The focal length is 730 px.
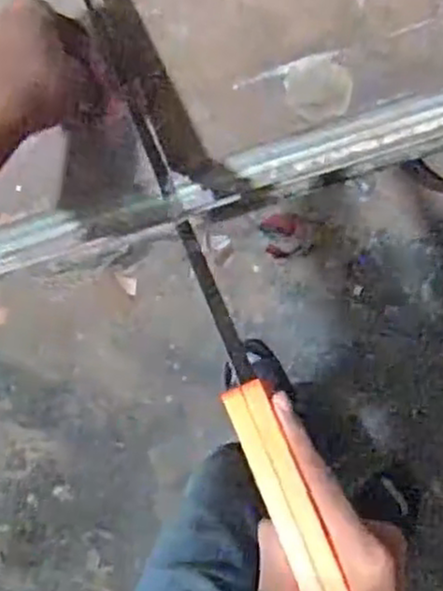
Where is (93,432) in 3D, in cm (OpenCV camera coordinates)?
(-24.3, 26.2, 140.8)

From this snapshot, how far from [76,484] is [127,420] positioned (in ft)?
0.540

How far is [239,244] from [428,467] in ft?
1.731

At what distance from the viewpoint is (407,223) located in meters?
1.285

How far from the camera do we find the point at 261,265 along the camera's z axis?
4.430 feet

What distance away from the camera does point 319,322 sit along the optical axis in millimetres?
1342

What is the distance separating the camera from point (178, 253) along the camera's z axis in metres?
1.336

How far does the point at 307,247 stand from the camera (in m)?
1.315

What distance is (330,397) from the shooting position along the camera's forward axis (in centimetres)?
134.7

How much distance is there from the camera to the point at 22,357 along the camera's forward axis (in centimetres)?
143.6

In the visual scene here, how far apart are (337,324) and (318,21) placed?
887 mm

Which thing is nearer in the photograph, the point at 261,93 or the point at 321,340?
the point at 261,93

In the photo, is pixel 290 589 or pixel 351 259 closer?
pixel 290 589

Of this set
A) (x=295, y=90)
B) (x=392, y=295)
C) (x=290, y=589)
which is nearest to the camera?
(x=290, y=589)

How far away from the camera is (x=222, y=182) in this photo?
0.544 meters

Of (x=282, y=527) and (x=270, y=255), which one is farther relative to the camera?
(x=270, y=255)

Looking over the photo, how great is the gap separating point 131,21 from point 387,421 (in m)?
0.972

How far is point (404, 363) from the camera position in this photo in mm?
1311

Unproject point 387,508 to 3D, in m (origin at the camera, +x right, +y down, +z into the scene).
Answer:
(0.298, 0.382, 1.294)

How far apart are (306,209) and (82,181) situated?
0.807 m

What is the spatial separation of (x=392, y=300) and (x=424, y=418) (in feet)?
0.721

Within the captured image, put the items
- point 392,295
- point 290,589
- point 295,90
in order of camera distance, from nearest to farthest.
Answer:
point 290,589, point 295,90, point 392,295

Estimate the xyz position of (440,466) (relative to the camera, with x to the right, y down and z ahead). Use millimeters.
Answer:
(392, 305, 1282)
